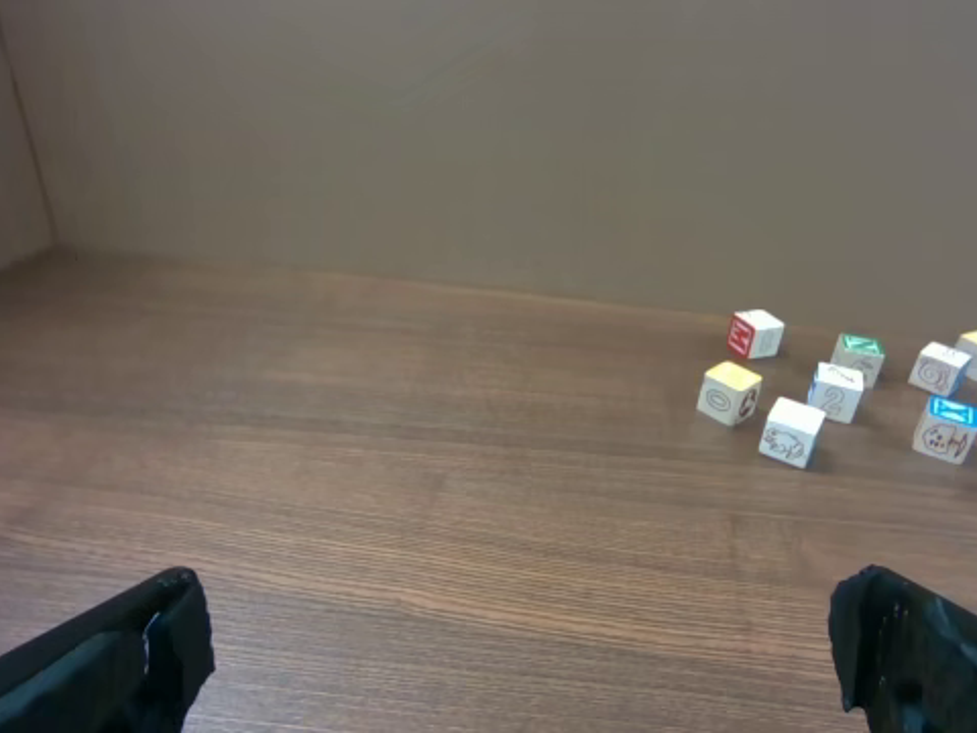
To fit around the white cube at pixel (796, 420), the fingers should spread 0.03 m.
